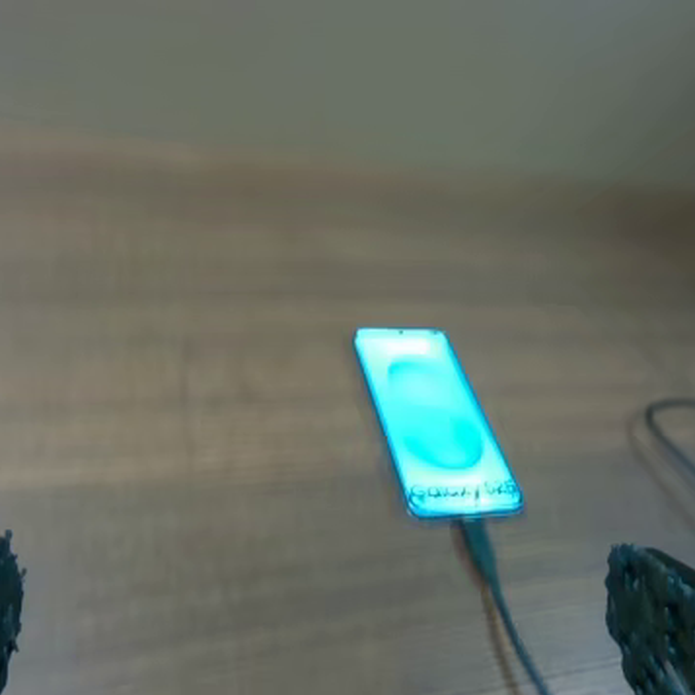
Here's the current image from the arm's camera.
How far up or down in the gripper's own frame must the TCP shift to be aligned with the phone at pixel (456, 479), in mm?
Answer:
down: 148 mm
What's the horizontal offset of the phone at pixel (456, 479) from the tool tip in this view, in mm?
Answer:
right: 73 mm
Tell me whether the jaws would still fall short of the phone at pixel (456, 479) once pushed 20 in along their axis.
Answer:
no
